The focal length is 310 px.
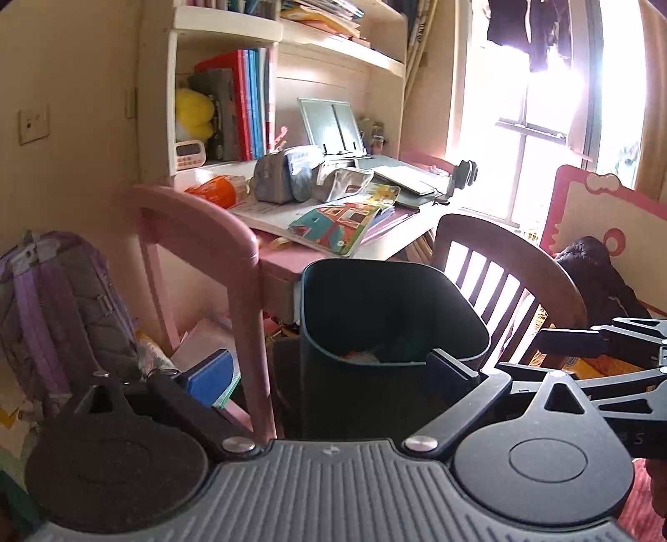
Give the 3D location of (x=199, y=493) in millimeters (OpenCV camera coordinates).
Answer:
(-23, 39, 43)

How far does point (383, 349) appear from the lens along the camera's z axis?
0.534 meters

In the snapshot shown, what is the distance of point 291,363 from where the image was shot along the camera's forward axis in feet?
2.205

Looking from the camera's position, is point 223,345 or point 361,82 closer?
point 223,345

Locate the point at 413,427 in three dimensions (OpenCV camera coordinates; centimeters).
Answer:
(10.2, 18.0, 33.3)

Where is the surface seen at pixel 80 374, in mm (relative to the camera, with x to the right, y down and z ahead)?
(-544, 214, 501)

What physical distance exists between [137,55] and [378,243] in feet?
2.506

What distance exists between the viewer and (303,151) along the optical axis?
2.019ft

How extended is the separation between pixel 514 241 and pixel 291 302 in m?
0.452

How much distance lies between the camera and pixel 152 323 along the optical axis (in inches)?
33.71

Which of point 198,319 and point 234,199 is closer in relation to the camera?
point 234,199

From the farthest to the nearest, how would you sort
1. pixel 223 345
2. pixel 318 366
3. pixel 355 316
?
pixel 223 345 → pixel 355 316 → pixel 318 366

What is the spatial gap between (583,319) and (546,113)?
2.773 m

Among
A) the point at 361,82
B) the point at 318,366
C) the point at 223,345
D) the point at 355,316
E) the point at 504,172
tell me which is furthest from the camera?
the point at 504,172

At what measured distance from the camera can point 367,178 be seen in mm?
684

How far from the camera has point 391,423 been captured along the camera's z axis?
12.85 inches

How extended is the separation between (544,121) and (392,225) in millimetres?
2646

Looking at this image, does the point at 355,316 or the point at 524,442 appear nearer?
the point at 524,442

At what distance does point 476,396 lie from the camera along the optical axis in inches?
3.04

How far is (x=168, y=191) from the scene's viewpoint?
1.774 ft

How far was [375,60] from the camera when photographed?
99.0cm

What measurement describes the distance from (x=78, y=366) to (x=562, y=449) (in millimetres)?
768

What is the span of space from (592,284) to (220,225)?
3.722 feet
